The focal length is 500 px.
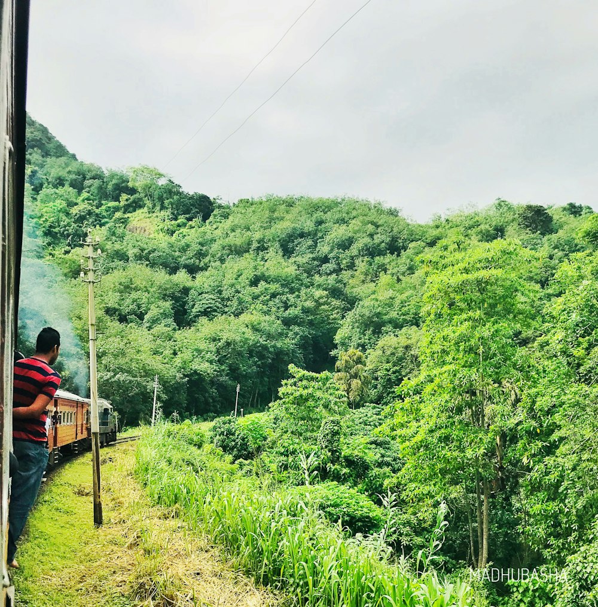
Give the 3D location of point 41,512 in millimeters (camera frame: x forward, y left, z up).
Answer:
(5777, 2994, -2431)

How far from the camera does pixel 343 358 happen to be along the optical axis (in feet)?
109

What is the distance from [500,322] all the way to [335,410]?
6.09 metres

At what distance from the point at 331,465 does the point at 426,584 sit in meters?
10.2

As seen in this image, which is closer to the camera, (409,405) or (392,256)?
(409,405)

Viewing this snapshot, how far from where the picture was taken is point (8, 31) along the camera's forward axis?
1.41 meters

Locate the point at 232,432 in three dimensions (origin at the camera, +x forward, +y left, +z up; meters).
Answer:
(14.57, 1.96, -3.80)

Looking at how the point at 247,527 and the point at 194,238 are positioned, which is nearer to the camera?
the point at 247,527

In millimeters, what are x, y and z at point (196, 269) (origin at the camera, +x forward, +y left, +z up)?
(54406, 11233, 3701)

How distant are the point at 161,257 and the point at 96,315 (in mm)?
17590

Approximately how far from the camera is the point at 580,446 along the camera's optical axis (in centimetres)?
904

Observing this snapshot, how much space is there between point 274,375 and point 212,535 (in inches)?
1531

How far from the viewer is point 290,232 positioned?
6269cm

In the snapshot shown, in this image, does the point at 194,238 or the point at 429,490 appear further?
the point at 194,238

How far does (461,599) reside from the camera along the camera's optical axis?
90.0 inches

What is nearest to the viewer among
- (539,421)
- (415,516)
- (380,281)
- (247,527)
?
(247,527)

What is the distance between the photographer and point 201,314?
1852 inches

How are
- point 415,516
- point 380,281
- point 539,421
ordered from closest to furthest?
point 539,421, point 415,516, point 380,281

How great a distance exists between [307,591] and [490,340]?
10361 mm

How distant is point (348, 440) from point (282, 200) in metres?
60.0

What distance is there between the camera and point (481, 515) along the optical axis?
1369cm

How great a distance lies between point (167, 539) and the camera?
157 inches

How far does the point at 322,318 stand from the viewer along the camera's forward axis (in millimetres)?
49000
